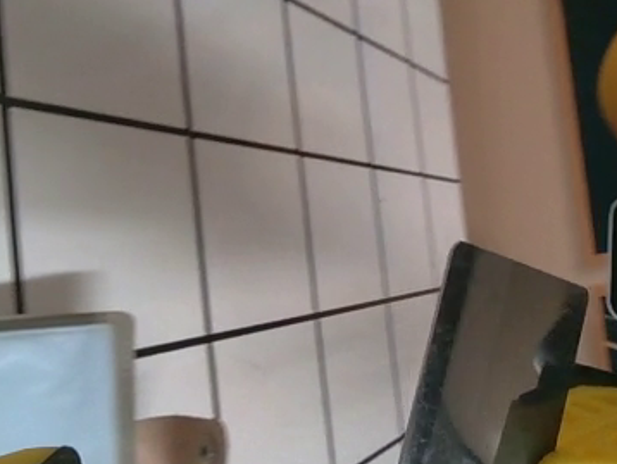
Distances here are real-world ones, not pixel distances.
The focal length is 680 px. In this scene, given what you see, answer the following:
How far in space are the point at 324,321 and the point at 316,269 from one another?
3.3 cm

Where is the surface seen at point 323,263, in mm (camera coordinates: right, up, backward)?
(10, -19, -429)

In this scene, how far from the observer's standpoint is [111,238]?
0.286 m

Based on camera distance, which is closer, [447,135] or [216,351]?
[216,351]

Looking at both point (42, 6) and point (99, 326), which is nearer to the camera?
point (99, 326)

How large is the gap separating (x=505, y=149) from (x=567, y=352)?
23.07 inches

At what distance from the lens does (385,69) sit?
1.799 feet

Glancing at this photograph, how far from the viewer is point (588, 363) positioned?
66.2 cm

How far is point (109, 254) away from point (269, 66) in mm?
170

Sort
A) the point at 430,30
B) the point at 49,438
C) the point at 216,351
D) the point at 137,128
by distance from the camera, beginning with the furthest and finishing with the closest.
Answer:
1. the point at 430,30
2. the point at 216,351
3. the point at 137,128
4. the point at 49,438

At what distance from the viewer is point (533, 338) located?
14.1 cm

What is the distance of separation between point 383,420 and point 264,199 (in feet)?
0.621

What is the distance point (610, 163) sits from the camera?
0.656 meters

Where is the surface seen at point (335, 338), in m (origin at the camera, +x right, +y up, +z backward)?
(0.017, -0.067, -0.430)

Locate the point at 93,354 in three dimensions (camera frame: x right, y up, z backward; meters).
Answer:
(-0.075, -0.043, -0.244)

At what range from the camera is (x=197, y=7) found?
1.157 feet

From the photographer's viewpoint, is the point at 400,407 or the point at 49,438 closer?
the point at 49,438

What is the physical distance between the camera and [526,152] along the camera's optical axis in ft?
2.280

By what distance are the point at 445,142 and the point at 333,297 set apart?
0.908 feet

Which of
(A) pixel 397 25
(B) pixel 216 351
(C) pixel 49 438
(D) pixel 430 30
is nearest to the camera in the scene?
(C) pixel 49 438

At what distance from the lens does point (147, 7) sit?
1.051 ft

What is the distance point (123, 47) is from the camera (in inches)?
11.98

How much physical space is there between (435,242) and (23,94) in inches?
16.04
